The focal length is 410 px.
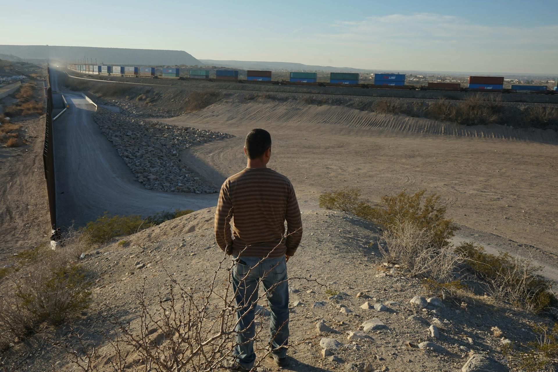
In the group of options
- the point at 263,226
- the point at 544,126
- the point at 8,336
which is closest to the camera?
the point at 263,226

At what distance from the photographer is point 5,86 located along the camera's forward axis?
6150 cm

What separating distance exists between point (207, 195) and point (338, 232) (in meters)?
10.1

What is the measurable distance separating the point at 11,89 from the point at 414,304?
220 ft

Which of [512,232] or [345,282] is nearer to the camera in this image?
[345,282]

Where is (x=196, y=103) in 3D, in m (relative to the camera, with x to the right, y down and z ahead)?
(-9.65, -9.58, 47.34)

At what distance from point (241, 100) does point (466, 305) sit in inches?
1631

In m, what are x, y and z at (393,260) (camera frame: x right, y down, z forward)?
(1.89, 1.23, 6.68)

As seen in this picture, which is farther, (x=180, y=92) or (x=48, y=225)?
(x=180, y=92)

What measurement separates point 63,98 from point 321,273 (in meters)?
50.5

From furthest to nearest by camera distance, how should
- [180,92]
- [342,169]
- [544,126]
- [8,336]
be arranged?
[180,92] > [544,126] > [342,169] > [8,336]

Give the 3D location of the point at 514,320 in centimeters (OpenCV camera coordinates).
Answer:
(305, 174, 525)

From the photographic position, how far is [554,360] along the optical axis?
4.02 m

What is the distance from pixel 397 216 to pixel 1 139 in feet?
83.1

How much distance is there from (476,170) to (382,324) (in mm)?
20460

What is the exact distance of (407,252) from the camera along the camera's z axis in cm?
677

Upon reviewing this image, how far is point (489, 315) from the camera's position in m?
5.22

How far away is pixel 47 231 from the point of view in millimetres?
12766

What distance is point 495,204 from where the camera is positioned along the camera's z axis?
1648 cm

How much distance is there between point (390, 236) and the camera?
7.93 m

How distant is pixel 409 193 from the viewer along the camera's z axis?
1797cm

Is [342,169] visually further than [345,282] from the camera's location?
Yes

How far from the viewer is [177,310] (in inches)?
201
